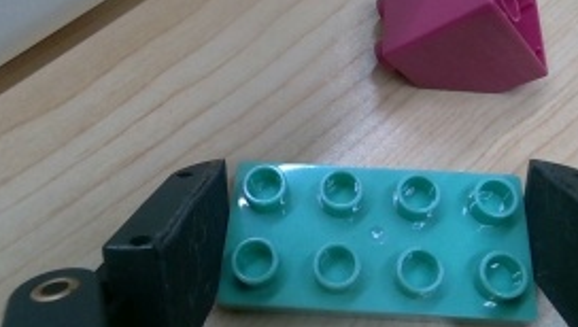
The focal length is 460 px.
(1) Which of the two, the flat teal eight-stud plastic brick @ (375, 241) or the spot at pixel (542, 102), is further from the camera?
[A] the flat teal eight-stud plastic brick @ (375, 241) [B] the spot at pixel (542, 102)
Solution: B
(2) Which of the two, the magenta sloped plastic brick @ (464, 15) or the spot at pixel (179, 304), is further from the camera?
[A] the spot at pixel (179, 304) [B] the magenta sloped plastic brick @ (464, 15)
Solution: B
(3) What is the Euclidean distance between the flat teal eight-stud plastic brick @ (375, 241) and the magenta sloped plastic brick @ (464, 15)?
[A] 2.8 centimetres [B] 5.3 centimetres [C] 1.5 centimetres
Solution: B
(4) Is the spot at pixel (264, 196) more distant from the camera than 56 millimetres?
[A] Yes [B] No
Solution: A
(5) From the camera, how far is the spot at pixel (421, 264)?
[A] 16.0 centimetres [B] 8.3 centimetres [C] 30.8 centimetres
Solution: B
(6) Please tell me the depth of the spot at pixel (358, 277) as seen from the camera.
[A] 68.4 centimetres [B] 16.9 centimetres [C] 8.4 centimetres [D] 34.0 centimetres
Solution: C
